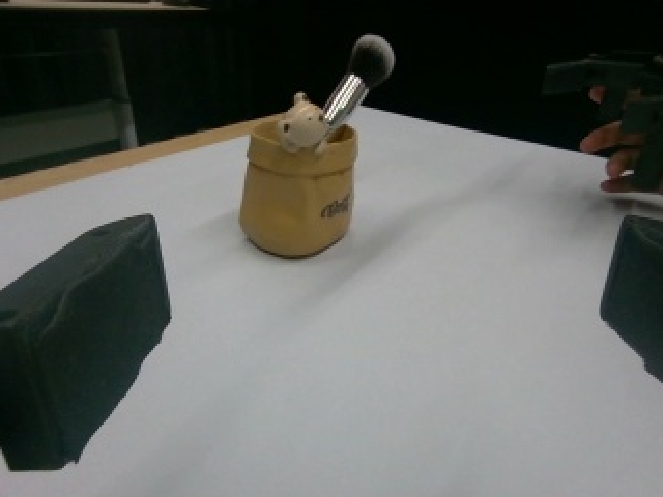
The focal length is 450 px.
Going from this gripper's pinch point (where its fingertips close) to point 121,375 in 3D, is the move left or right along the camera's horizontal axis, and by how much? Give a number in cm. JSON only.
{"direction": "left", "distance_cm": 4.7}

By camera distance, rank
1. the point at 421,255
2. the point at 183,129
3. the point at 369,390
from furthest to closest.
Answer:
the point at 183,129 > the point at 421,255 > the point at 369,390

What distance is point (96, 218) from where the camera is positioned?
1.153ft

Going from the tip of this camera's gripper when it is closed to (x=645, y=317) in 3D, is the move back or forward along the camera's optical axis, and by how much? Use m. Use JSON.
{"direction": "back", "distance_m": 0.033}

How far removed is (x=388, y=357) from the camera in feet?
0.77

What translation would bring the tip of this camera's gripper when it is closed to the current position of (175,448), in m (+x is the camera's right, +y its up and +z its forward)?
(-0.078, -0.078, 0.072)

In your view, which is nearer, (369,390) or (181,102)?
(369,390)

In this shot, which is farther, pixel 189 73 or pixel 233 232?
pixel 189 73

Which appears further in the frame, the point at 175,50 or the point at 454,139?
the point at 175,50

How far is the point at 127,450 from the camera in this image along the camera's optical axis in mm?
182

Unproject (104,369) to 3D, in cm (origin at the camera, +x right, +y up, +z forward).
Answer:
(-3.2, -1.7, 6.5)

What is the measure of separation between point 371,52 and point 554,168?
342 mm

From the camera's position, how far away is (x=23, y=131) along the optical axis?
157.6 cm

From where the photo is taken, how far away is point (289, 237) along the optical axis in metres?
0.30

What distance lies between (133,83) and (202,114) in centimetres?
40.5

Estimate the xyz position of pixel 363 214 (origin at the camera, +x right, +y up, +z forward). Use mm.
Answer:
(28, 29, 383)

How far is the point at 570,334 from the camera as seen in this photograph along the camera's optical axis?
255mm

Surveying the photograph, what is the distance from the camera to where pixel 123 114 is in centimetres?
170.0

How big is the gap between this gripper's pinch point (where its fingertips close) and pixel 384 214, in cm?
27.7

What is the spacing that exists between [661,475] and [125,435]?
8.69 inches

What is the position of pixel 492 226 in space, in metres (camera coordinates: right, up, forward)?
(0.137, 0.019, 0.377)

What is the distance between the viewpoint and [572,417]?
7.96 inches

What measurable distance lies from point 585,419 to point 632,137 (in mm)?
300

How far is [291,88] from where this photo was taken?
1.37 m

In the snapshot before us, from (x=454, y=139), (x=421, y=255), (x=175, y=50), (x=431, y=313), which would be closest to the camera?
(x=431, y=313)

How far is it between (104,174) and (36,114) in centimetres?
148.0

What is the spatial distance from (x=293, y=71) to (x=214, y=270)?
1.18m
